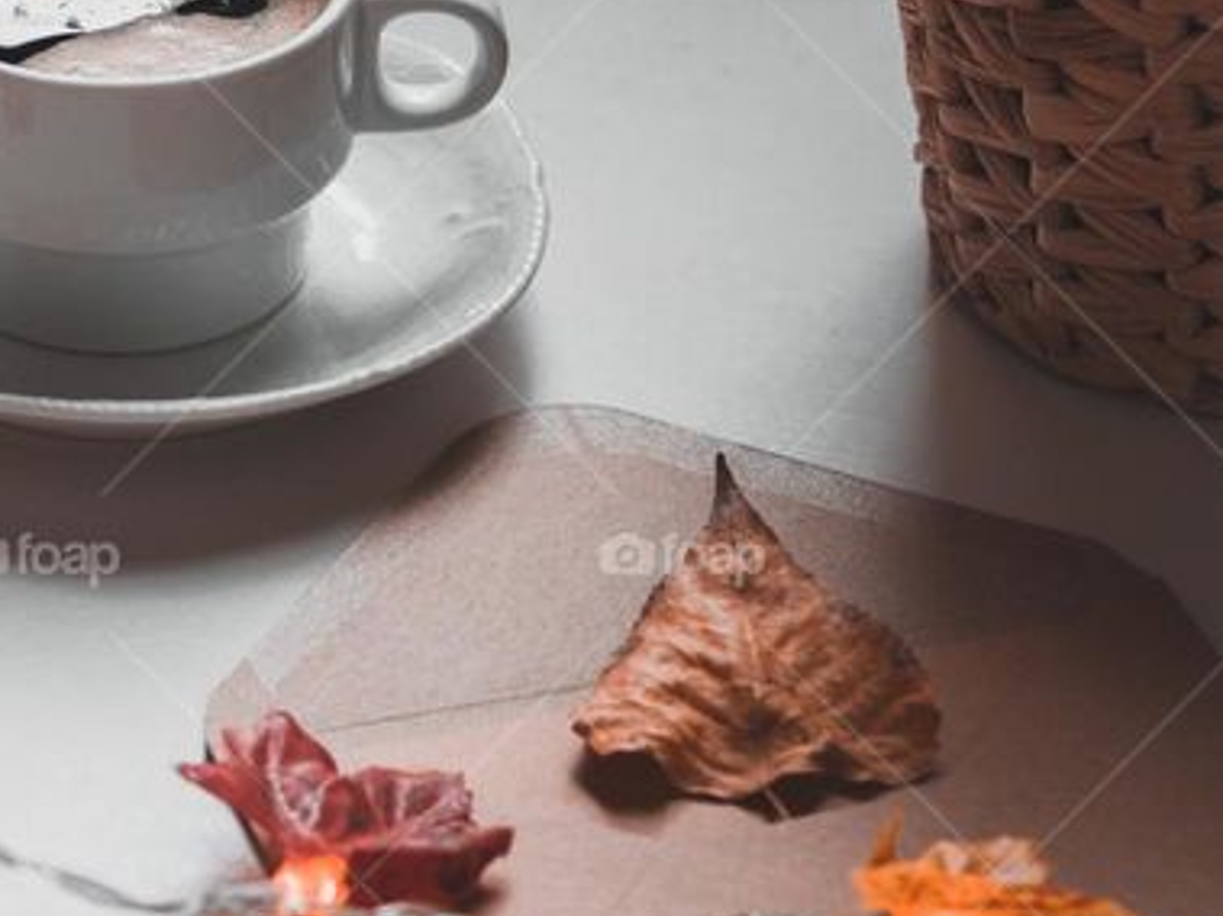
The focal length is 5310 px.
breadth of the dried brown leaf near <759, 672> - 53mm
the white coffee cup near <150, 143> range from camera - 917mm
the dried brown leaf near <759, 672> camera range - 876mm
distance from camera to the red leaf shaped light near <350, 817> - 848mm
